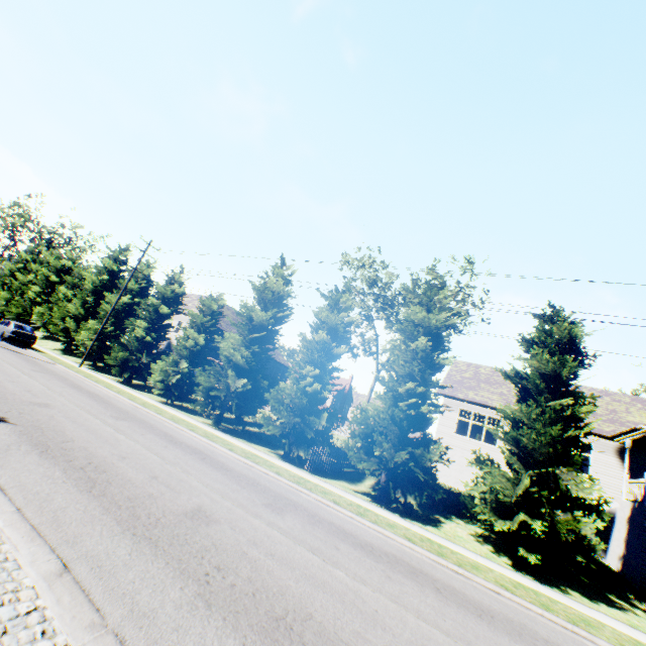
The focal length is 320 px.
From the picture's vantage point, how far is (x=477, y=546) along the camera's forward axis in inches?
492

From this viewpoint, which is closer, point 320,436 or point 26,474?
point 26,474

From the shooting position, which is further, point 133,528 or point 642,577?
point 642,577

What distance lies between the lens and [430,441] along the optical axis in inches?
570

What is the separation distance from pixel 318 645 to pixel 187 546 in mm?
2482

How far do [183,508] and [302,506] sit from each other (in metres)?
4.40

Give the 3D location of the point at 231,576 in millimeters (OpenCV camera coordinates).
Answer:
(-1367, 3798, 4832)

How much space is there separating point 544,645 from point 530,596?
3.01m

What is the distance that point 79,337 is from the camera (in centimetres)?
2756

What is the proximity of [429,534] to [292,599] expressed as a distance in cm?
907

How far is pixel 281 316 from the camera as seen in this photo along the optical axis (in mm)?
22031

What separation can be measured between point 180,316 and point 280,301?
19966 mm

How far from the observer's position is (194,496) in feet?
24.7

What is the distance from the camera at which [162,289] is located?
27094 millimetres

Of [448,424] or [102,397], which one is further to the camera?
[448,424]

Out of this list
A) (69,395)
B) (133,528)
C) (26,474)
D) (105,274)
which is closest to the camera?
(133,528)

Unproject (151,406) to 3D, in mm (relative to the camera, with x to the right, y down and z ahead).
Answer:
(-9807, 4774, 18516)

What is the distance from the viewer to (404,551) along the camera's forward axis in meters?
9.16

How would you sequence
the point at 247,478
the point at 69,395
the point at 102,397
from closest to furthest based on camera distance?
the point at 247,478 < the point at 69,395 < the point at 102,397

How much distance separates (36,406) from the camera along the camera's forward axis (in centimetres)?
1026

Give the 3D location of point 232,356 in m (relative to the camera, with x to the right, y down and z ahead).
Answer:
(-5.77, 2.16, 20.62)

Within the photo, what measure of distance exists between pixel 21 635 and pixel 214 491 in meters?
5.84

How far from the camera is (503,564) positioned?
38.0ft
